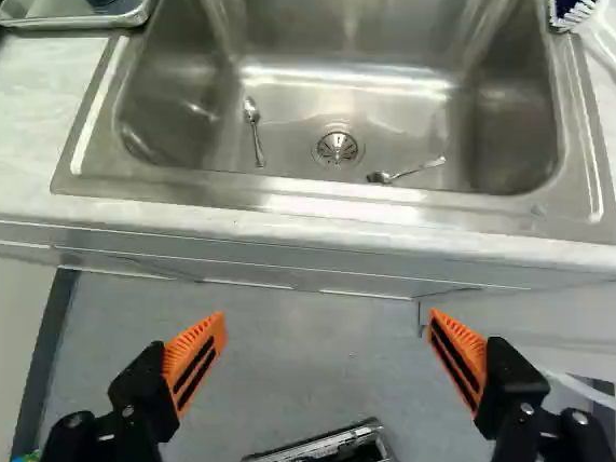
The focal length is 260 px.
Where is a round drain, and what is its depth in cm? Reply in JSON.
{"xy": [338, 148], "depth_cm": 53.5}
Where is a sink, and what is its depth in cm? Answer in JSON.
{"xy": [326, 199], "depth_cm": 27.8}
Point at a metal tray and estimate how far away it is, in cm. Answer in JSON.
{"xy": [132, 18], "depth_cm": 33.4}
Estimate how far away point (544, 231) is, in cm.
26.3
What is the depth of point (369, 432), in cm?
100.2
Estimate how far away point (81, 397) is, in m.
1.073
